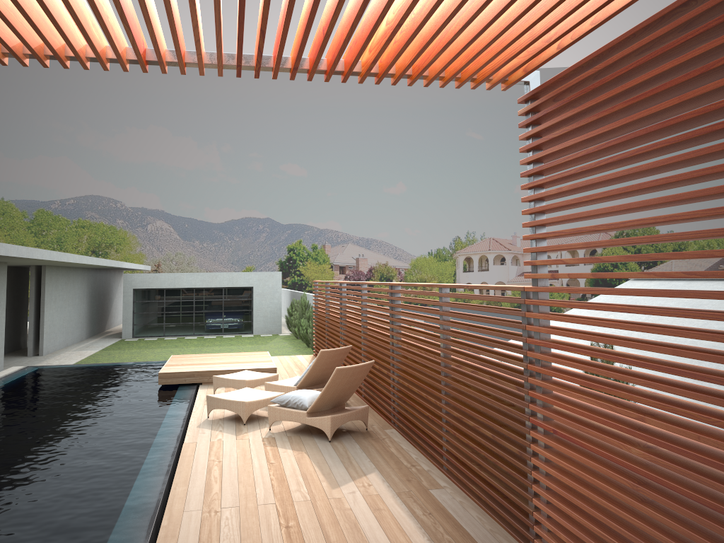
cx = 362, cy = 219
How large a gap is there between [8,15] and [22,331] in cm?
2333

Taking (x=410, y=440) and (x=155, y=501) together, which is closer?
(x=155, y=501)

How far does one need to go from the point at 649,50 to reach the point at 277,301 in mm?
26072

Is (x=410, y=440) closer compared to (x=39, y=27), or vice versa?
(x=39, y=27)

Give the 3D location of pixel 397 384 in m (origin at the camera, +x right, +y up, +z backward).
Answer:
(0.42, -1.96, -7.38)

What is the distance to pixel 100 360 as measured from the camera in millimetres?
19313

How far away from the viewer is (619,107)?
3176mm

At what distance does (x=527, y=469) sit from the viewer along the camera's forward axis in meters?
4.13

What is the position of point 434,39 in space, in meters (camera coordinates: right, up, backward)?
(0.39, 0.96, -3.34)

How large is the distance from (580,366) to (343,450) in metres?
3.73

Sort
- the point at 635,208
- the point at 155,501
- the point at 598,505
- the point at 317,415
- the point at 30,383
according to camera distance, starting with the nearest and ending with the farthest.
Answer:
the point at 635,208 < the point at 598,505 < the point at 155,501 < the point at 317,415 < the point at 30,383

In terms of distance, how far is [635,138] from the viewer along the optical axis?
307 centimetres

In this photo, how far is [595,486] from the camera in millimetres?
3526

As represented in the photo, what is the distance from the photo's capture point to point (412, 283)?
676cm

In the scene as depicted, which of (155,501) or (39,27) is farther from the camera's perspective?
(155,501)

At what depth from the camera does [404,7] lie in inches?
118

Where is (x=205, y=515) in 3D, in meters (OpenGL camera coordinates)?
(-1.21, -2.29, -4.84)

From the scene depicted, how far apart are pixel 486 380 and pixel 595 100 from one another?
258cm

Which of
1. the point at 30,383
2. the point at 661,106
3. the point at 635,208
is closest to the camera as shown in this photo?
the point at 661,106

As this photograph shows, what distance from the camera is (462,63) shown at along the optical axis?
378cm

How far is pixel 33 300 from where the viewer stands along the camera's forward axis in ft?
67.8

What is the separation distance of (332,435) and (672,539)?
482 cm

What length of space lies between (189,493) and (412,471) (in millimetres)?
2001
